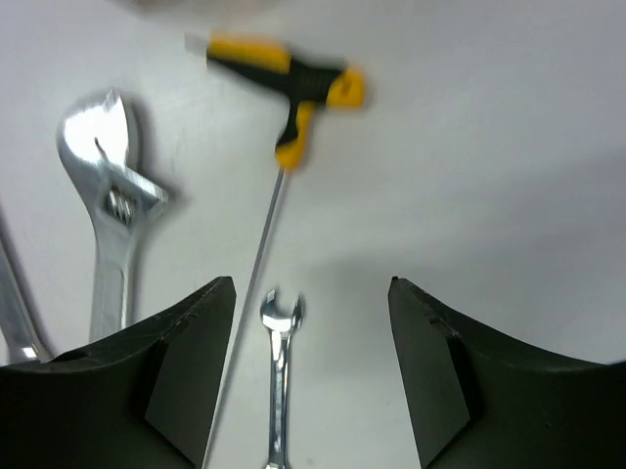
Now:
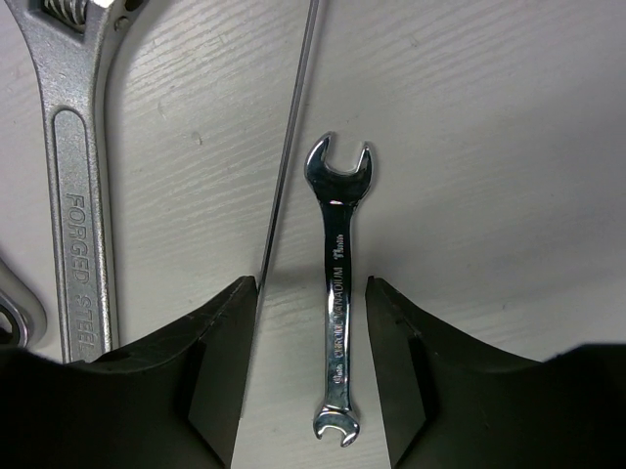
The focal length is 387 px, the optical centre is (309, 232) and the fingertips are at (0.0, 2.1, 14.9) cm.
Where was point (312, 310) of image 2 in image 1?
[261, 398]
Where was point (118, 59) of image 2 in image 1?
[146, 240]
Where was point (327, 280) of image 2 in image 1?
[272, 380]
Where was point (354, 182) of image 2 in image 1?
[291, 316]
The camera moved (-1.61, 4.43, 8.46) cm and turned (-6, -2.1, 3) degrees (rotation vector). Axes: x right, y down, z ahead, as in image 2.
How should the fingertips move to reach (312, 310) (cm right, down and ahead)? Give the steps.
Same point in image 1: (261, 398)
Lens distortion: small
Without the rotation = (261, 398) rotated by (6, 2.1, -3) degrees = (284, 353)
Disparity in y = 353 − 310 = 43 px
Pixels from centre = 353 − 232 = 121 px
Depth = (focal length × move down − pixels from centre × move ahead) ÷ disparity = (387 × 4.43 − 121 × 8.46) ÷ 43 = (1714.41 − 1023.66) ÷ 43 = 690.75 ÷ 43 = 16.1 cm
Right of the camera = (x − centre x) × depth ÷ focal length = (312 − 309) × 16.1 ÷ 387 = 0.1 cm
Down from the camera = (y − centre y) × depth ÷ focal length = (310 − 232) × 16.1 ÷ 387 = 3.2 cm
Offset = (right, down, depth) − fingertips = (0.1, 3.2, 16.1) − (0.0, 2.1, 14.9) = (0.1, 1.1, 1.2) cm
Would the fingertips close on that exact spot? maybe
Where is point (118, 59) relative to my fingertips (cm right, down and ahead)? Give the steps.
Same point in image 1: (146, 240)
Lens distortion: small
Without the rotation = (146, 240) rotated by (6, 2.1, -3) degrees = (162, 208)
Disparity in y = 208 − 59 = 149 px
Pixels from centre = 208 − 232 = -24 px
Depth = (focal length × move down − pixels from centre × move ahead) ÷ disparity = (387 × 4.43 − (-24) × 8.46) ÷ 149 = (1714.41 − (-203.04)) ÷ 149 = 1917.45 ÷ 149 = 12.9 cm
Right of the camera = (x − centre x) × depth ÷ focal length = (118 − 309) × 12.9 ÷ 387 = -6.4 cm
Down from the camera = (y − centre y) × depth ÷ focal length = (59 − 232) × 12.9 ÷ 387 = -5.8 cm
Offset = (right, down, depth) − fingertips = (-6.4, -5.8, 12.9) − (0.0, 2.1, 14.9) = (-6.4, -7.9, -2.0) cm
Would the fingertips close on that exact spot? no
